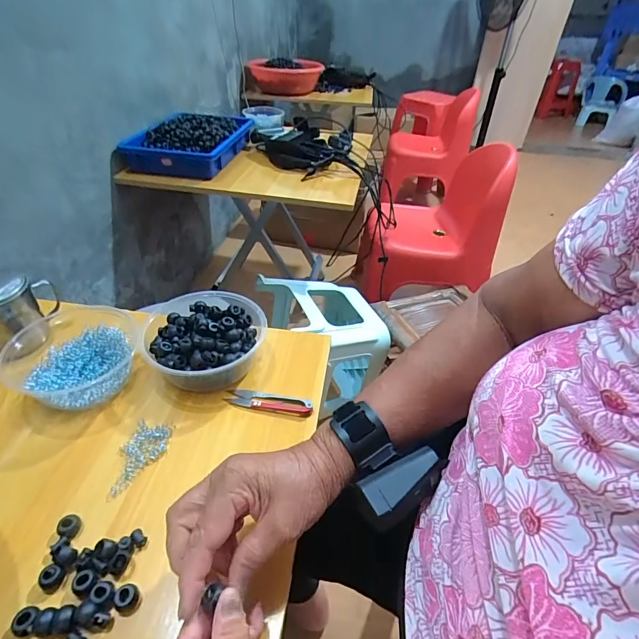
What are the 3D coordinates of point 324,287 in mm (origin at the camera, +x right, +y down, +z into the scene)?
(12, -84, 1024)

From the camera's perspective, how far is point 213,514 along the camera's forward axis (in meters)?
0.260

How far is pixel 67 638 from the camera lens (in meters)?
0.278

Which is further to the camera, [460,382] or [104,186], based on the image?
[104,186]

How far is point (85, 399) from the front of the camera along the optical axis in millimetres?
421

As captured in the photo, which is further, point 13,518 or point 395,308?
point 395,308

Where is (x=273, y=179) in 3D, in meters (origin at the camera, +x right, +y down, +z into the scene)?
(-0.121, -0.367, 1.021)

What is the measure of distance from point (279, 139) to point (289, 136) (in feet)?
0.099

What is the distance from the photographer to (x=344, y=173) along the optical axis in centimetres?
102.6

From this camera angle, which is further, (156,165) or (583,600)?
(156,165)

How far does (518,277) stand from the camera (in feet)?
1.023

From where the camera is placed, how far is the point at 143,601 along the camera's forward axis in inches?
12.10

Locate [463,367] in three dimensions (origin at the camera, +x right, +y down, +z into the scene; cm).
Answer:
(12.0, 4.0, 32.6)

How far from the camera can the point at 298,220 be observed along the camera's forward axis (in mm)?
1626

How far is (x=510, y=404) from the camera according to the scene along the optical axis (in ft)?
0.708

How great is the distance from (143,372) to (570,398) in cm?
44.5

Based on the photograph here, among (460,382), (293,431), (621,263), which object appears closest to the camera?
(621,263)

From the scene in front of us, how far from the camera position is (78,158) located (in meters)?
0.817

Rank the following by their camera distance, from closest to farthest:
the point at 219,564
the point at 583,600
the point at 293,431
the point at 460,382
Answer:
the point at 583,600 < the point at 219,564 < the point at 460,382 < the point at 293,431

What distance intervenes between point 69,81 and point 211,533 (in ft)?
3.005

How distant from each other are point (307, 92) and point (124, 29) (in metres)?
0.912

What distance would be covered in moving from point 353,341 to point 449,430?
0.539 meters

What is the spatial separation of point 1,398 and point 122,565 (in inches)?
9.77
